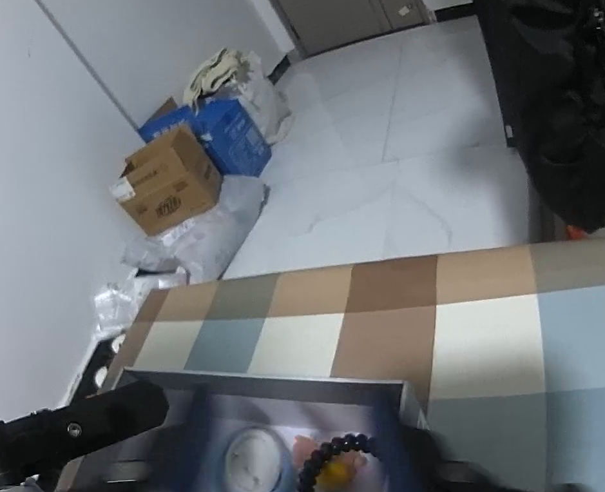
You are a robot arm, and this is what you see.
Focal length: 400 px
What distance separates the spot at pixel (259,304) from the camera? around 30.7 centimetres
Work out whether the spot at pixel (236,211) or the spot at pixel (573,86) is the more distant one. the spot at pixel (236,211)
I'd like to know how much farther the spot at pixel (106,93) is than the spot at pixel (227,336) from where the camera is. around 87.1 centimetres
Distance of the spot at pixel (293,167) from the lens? around 136.3 centimetres
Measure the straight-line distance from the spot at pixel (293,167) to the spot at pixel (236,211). around 31.5 centimetres
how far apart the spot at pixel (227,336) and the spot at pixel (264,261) around 76.8 centimetres
